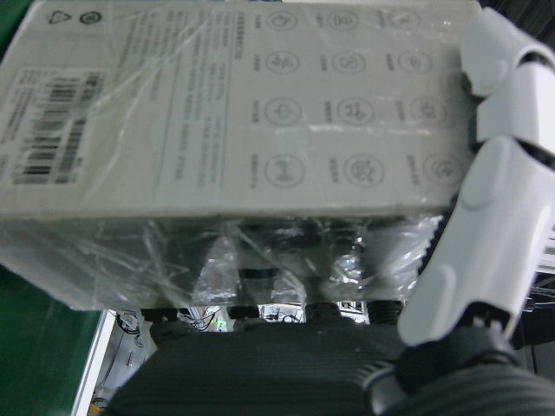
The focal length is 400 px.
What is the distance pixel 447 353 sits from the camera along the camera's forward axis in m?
0.107

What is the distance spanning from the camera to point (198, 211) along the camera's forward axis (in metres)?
0.147

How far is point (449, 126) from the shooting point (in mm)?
163

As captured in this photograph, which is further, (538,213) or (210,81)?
(210,81)

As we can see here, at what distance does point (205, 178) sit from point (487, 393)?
4.35 inches

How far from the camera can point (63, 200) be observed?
0.147 metres

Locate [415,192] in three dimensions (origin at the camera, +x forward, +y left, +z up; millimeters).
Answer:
(150, -51, 7)

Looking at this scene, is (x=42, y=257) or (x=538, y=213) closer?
(x=538, y=213)

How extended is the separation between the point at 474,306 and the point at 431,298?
0.012 meters

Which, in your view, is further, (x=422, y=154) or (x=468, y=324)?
(x=422, y=154)

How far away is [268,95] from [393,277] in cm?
10.8

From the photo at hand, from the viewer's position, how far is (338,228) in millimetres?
156

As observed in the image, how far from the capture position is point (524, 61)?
0.478 feet

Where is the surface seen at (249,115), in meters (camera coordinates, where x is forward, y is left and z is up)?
(0.165, 0.012, 0.039)

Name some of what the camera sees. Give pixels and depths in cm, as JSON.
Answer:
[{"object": "box", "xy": [260, 112], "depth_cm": 16.5}]

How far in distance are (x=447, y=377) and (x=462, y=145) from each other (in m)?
0.094

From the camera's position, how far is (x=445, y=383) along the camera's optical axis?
9.8cm

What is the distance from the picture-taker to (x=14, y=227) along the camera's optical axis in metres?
0.164
